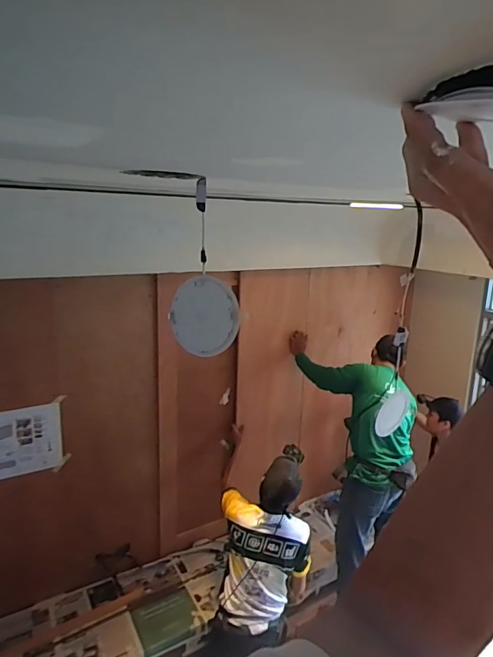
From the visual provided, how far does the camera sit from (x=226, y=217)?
1940mm

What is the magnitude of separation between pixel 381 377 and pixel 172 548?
1417 millimetres

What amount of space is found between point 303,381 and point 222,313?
6.173ft

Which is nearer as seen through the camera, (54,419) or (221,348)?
(221,348)

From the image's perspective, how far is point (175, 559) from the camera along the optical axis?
241.2cm

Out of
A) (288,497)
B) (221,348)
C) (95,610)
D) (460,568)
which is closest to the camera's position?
(460,568)

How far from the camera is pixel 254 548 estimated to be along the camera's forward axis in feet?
6.401

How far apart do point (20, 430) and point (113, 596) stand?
951mm

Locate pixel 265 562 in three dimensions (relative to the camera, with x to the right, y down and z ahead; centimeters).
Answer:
(8.4, 99.7, 196.5)

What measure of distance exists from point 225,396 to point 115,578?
1015 mm

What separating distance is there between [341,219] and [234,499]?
5.053ft

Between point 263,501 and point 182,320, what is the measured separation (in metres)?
1.285

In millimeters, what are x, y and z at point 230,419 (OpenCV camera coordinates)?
(-89, 490, 2485)

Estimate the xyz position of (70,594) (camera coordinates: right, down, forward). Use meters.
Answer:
(-0.825, 1.251, 2.199)

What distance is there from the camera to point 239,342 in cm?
235.1

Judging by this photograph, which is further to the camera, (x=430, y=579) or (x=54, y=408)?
(x=54, y=408)

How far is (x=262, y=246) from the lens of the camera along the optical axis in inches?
86.63

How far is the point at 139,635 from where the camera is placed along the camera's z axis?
6.550 feet

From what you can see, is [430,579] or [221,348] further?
[221,348]

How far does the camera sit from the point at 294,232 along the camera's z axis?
2.322 metres

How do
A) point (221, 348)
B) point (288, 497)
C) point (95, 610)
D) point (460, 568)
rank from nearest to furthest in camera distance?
point (460, 568) → point (221, 348) → point (288, 497) → point (95, 610)

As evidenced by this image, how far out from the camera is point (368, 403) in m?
2.251

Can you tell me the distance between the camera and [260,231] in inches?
84.94
